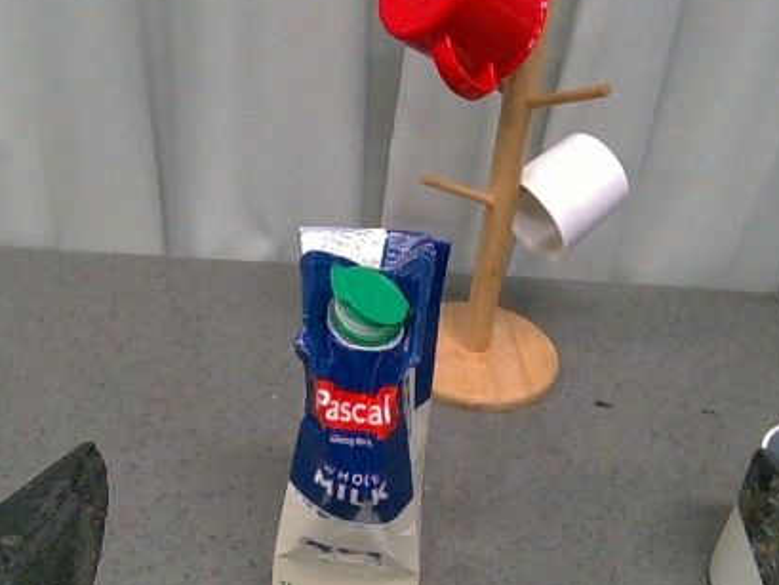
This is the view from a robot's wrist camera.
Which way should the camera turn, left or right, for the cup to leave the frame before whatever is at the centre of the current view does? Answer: left
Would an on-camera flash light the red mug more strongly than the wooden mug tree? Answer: yes
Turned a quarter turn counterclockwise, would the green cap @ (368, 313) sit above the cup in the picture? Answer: no
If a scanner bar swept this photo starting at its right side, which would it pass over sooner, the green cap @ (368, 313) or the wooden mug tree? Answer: the wooden mug tree
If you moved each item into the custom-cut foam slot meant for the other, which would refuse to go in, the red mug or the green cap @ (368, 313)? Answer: the red mug
